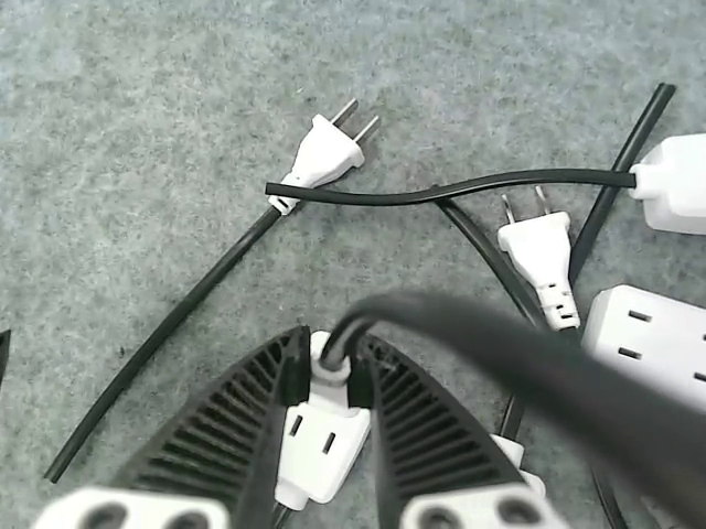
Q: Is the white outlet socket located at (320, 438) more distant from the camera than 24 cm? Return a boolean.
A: False
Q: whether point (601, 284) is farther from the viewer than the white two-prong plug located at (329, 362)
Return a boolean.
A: True
